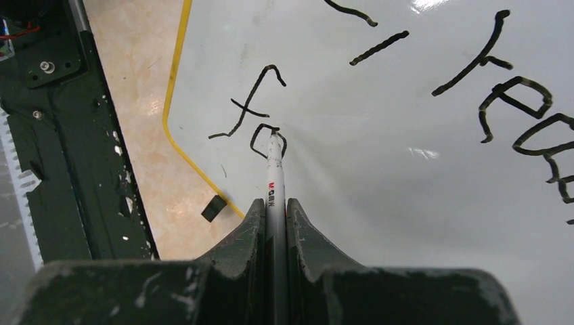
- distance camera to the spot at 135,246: 12.2 inches.
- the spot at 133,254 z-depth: 12.1 inches.
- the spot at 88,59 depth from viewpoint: 12.9 inches.
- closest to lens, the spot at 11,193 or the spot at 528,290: The spot at 528,290.
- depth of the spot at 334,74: 6.2 inches.
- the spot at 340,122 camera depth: 6.6 inches.
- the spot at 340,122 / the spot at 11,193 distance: 14.7 inches.
